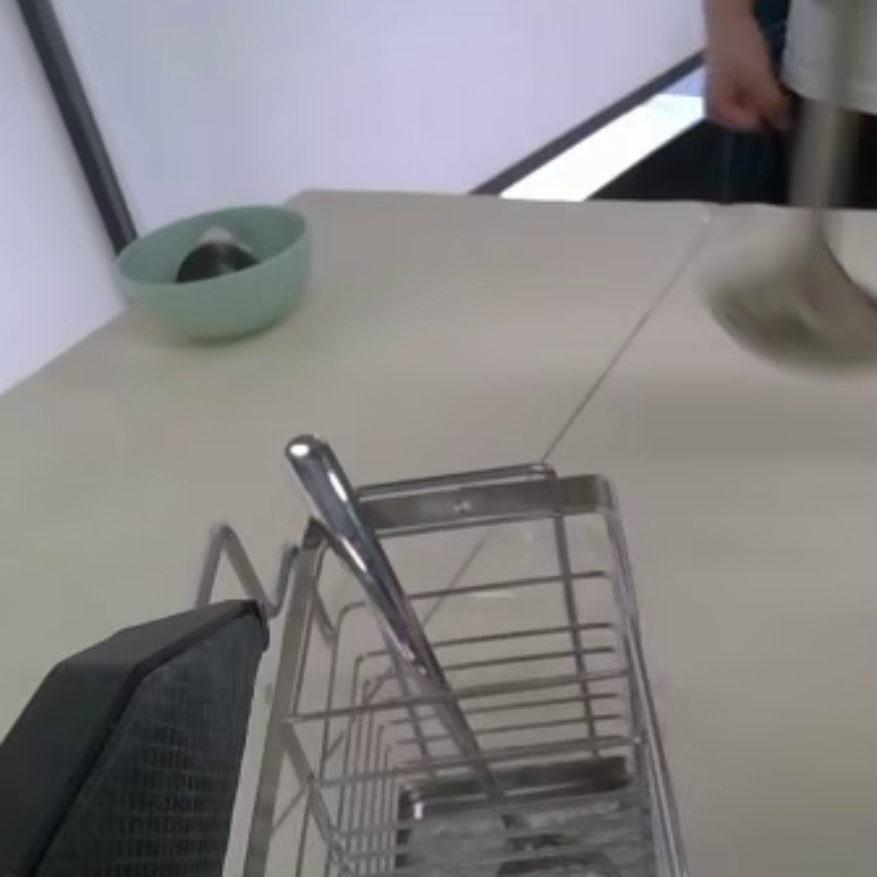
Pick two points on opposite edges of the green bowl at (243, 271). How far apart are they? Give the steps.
Actual span ≈ 12.0 cm
Endpoints: (130, 294), (310, 258)
Span in pixels = √((310 − 130)² + (294 − 258)²) = 184 px
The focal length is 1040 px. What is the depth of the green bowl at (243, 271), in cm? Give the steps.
Depth = focal length × actual span / span in pixels = 1040 × 12.0 / 184 = 67.8 cm
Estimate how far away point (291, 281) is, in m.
0.692
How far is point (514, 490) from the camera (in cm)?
26.9
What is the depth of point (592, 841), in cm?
32.7
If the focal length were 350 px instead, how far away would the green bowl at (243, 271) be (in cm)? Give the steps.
Depth = focal length × actual span / span in pixels = 350 × 12.0 / 184 = 22.8 cm
